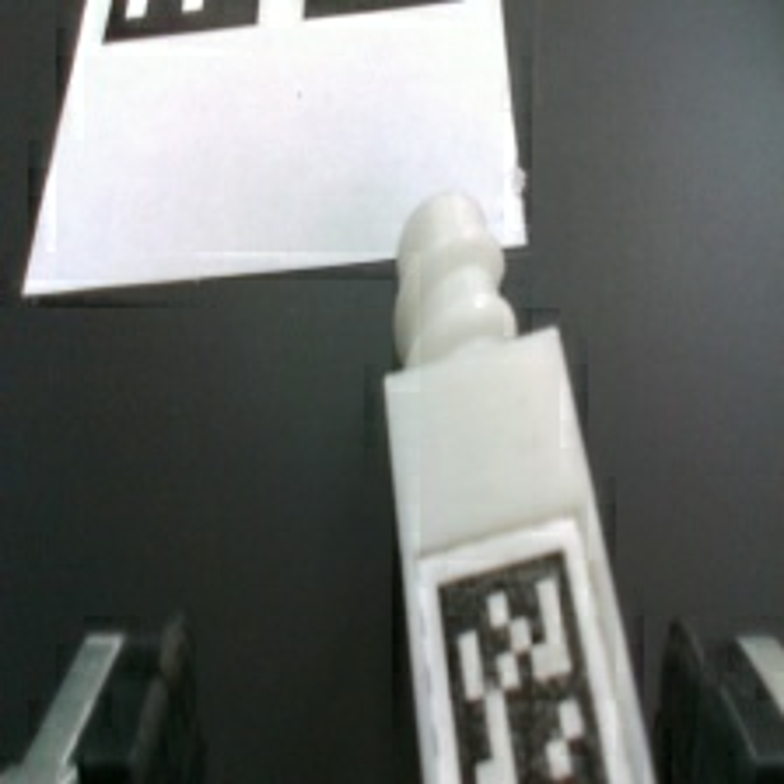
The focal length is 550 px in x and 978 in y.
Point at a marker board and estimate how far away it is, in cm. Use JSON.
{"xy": [281, 148], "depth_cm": 15.5}
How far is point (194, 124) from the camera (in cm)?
15.9
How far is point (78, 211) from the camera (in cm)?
15.4
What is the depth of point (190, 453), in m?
0.130
